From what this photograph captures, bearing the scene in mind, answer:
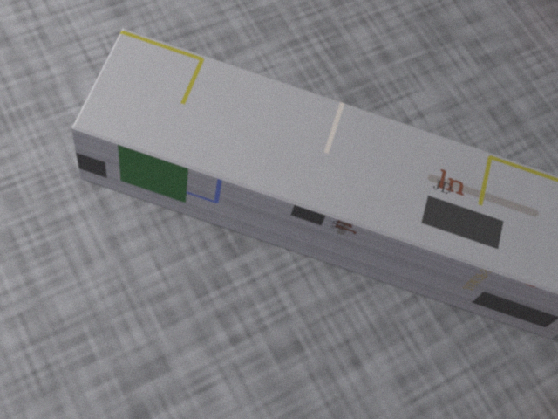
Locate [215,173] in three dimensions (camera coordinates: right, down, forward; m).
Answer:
(-0.021, -0.012, 0.264)

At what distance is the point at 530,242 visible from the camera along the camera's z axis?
270 millimetres

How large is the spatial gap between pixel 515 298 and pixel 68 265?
0.516 feet

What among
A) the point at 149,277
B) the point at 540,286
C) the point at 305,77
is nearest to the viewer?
the point at 540,286

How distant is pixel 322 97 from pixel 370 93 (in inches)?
2.18

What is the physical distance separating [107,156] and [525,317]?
0.521ft

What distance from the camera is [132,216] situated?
29.4cm

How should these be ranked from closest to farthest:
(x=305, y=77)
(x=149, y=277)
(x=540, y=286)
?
(x=540, y=286) < (x=149, y=277) < (x=305, y=77)

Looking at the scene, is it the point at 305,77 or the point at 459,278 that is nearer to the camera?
the point at 459,278

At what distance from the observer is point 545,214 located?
0.904 ft

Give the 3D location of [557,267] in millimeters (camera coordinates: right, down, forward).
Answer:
(94, 19, 267)

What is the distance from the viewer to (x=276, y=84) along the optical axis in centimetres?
28.3

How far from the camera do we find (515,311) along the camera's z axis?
11.19 inches

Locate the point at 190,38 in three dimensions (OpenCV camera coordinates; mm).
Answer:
(-37, -71, 332)

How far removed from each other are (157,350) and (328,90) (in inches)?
5.09

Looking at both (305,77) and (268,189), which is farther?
(305,77)

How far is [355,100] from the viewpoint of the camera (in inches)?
13.01

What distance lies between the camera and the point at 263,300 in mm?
287

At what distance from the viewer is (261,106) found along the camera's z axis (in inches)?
10.95

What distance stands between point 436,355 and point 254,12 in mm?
163

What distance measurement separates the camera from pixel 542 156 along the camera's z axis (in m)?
0.332

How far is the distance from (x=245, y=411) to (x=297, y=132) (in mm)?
97
